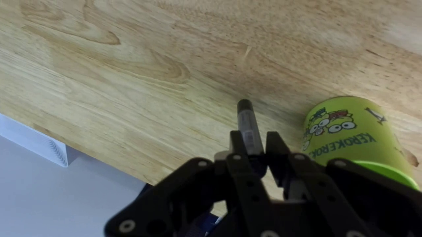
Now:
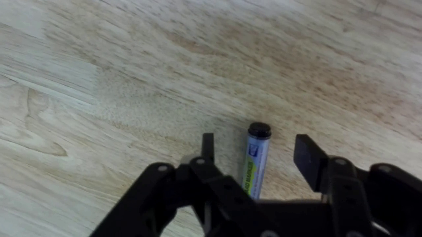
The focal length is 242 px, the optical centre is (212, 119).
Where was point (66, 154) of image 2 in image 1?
[119, 42]
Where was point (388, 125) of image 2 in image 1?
out of view
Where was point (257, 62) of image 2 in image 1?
out of view
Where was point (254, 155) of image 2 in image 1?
moved
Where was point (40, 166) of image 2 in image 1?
[99, 57]
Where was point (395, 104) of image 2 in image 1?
out of view
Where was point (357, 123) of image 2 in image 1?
out of view
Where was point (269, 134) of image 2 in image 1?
moved
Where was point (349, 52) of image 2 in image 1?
out of view
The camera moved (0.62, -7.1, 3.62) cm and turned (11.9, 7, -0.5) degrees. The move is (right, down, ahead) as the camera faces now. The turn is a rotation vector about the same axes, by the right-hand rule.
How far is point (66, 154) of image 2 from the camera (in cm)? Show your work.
In image 1: (119, 42)
Lens distortion: small
Corrected for the turn = (119, 42) rotated by (-11.9, -7, 0.5) degrees = (89, 91)
Shift in y = 91 − 154 = -63 px
Pixels from centre = 91 − 119 = -28 px
Depth = (focal length × move down − pixels from centre × move ahead) / shift = (242 × (-7.1) − (-28) × 3.62) / (-63) = (-1718.2 − (-101.36)) / (-63) = -1616.84 / (-63) = 25.7 cm
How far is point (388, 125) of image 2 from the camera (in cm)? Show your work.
In image 1: out of view, so can't triangulate
Depth ≈ 17.8 cm
